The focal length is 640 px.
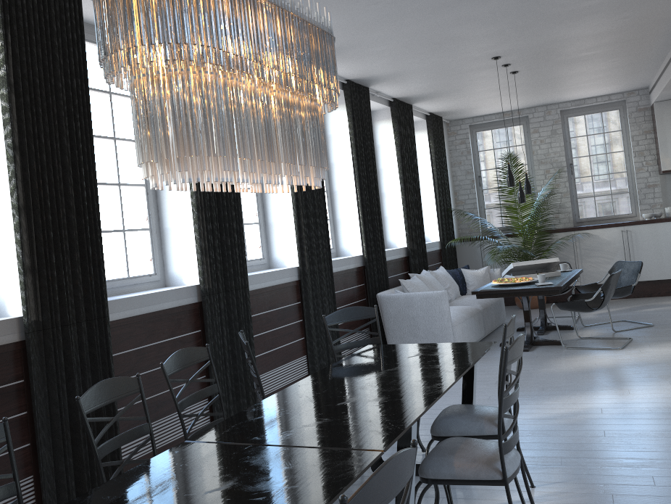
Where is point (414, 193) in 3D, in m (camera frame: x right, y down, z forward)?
(1.14, -0.85, 9.32)

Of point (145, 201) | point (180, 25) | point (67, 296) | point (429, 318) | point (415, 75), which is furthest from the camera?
point (415, 75)

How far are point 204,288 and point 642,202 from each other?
324 inches

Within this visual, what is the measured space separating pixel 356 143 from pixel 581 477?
4.85 meters

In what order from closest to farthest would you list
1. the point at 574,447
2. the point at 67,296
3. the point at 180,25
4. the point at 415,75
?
1. the point at 180,25
2. the point at 67,296
3. the point at 574,447
4. the point at 415,75

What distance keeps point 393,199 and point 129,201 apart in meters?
4.91

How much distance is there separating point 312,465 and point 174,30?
59.1 inches

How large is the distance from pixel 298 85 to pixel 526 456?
2760 millimetres

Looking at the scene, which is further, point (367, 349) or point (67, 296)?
point (367, 349)

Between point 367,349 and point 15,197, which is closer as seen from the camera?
point 15,197

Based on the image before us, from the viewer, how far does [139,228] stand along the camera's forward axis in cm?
489

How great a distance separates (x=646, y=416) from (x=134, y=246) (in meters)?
3.86

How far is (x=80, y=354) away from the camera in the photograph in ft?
12.6

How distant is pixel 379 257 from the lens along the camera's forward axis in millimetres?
7880

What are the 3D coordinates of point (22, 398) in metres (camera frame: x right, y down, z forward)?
(-1.71, 0.80, 3.54)

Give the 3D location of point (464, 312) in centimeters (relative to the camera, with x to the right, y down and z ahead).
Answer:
(151, 70, 757)

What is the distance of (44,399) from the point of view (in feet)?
11.8

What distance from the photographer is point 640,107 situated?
408 inches

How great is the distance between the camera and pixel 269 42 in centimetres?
227

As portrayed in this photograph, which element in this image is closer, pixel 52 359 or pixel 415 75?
pixel 52 359

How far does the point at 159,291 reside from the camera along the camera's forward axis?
455 cm

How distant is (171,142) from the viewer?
2.01 m

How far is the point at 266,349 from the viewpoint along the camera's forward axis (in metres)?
5.70
